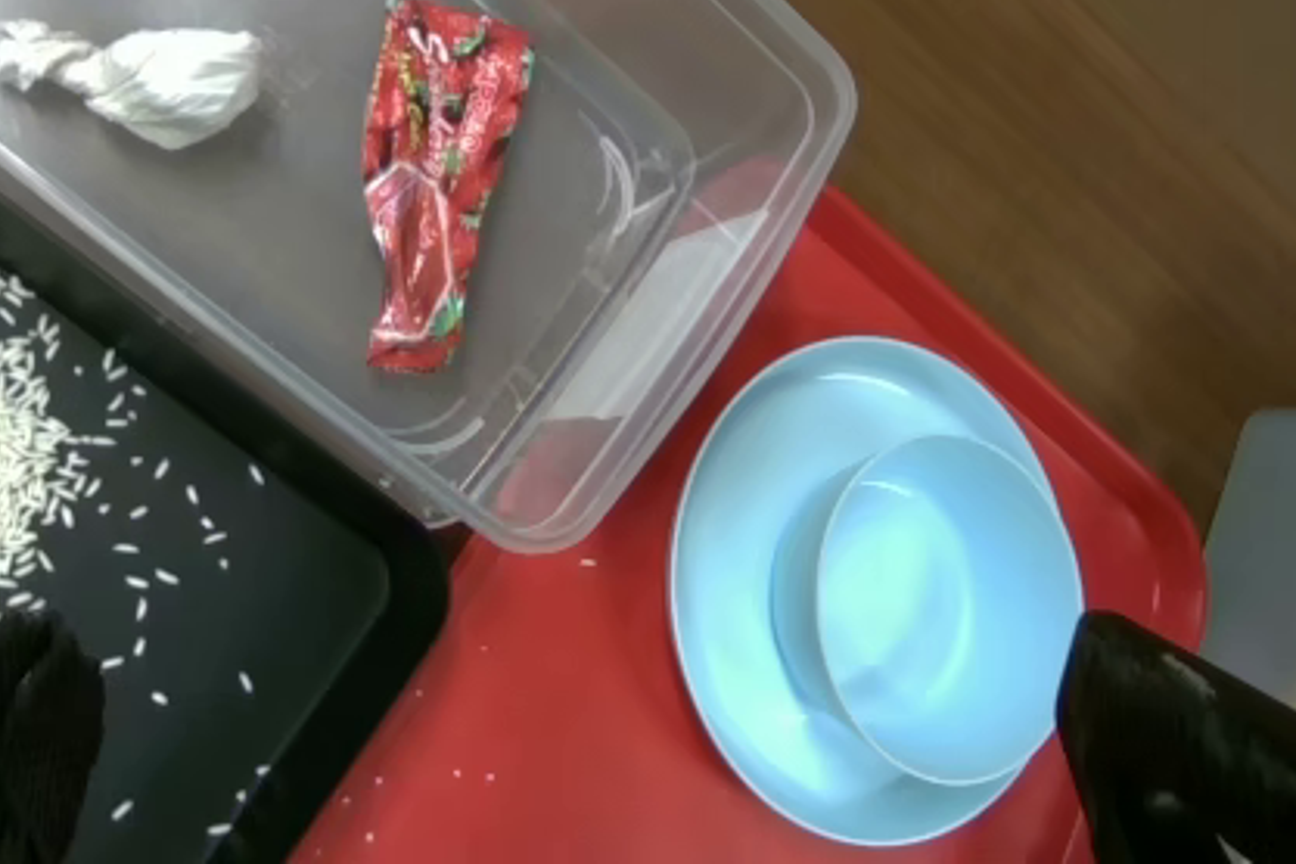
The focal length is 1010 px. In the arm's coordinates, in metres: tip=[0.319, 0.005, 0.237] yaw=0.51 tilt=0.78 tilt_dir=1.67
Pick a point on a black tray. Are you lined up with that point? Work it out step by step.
Black tray: at (318, 613)
Spot straight below the gripper: (283, 585)
Gap right in the picture: about 0.012 m
Gap up in the picture: about -0.009 m
Picture right, in the arm's axes = (cos(yaw), sin(yaw)) = (cos(0.51), sin(0.51)) = (0.873, 0.488)
Picture up, in the arm's axes = (-sin(yaw), cos(yaw)) = (-0.488, 0.873)
Move = gap right * picture right + gap up * picture up = 0.012 * (0.873, 0.488) + (-0.009) * (-0.488, 0.873) = (0.015, -0.002) m
Goal = tip + move = (0.319, 0.005) + (0.015, -0.002) = (0.334, 0.003) m
Length of the move = sqrt(0.015^2 + (-0.002)^2) = 0.015 m
Lined up (within 0.02 m)? 0.015 < 0.02, so yes
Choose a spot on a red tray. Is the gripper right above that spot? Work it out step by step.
Red tray: at (539, 756)
Spot straight below the gripper: (283, 585)
Gap right in the picture: about 0.087 m
Gap up in the picture: about -0.056 m
Picture right, in the arm's axes = (cos(yaw), sin(yaw)) = (cos(0.51), sin(0.51)) = (0.873, 0.488)
Picture up, in the arm's axes = (-sin(yaw), cos(yaw)) = (-0.488, 0.873)
Move = gap right * picture right + gap up * picture up = 0.087 * (0.873, 0.488) + (-0.056) * (-0.488, 0.873) = (0.103, -0.006) m
Goal = tip + move = (0.319, 0.005) + (0.103, -0.006) = (0.422, -0.001) m
Length of the move = sqrt(0.103^2 + (-0.006)^2) = 0.103 m
Lined up (within 0.02 m)? 0.103 >= 0.02, so no
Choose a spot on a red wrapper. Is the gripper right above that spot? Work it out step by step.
Red wrapper: at (449, 82)
Spot straight below the gripper: (283, 585)
Gap right in the picture: about 0.042 m
Gap up in the picture: about 0.174 m
Picture right, in the arm's axes = (cos(yaw), sin(yaw)) = (cos(0.51), sin(0.51)) = (0.873, 0.488)
Picture up, in the arm's axes = (-sin(yaw), cos(yaw)) = (-0.488, 0.873)
Move = gap right * picture right + gap up * picture up = 0.042 * (0.873, 0.488) + 0.174 * (-0.488, 0.873) = (-0.048, 0.172) m
Goal = tip + move = (0.319, 0.005) + (-0.048, 0.172) = (0.271, 0.177) m
Length of the move = sqrt((-0.048)^2 + 0.172^2) = 0.179 m
Lined up (within 0.02 m)? 0.179 >= 0.02, so no
